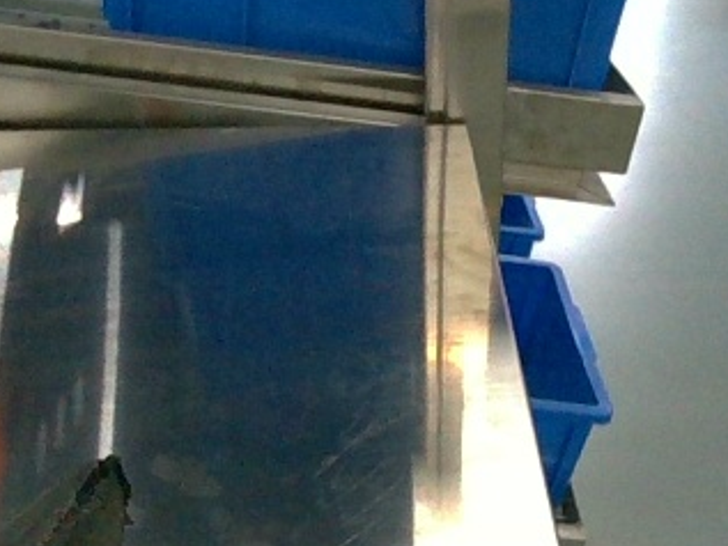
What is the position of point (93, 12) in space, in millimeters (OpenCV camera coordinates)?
(-280, -271, 964)

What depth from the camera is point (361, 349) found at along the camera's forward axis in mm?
483

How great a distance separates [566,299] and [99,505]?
1201 mm

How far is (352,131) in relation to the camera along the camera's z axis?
29.40 inches

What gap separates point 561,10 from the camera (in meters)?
0.794

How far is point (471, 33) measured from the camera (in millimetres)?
717

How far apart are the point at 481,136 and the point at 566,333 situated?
0.537 m

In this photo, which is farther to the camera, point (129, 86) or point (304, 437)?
point (129, 86)

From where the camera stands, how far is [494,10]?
2.317ft

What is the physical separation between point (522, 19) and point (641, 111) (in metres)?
0.134

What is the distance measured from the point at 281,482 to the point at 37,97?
49.2 cm

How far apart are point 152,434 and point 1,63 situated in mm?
473

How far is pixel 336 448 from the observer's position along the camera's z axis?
16.42 inches

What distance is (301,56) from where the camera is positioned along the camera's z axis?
2.639ft

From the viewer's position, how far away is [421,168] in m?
0.687

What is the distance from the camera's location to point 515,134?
2.690ft

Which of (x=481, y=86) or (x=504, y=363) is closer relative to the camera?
(x=504, y=363)

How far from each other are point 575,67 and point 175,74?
0.351 metres

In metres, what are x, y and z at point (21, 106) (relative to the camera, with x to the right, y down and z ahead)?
(-0.281, -0.137, 0.769)

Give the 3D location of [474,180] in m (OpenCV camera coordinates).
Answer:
(0.080, -0.068, 0.667)
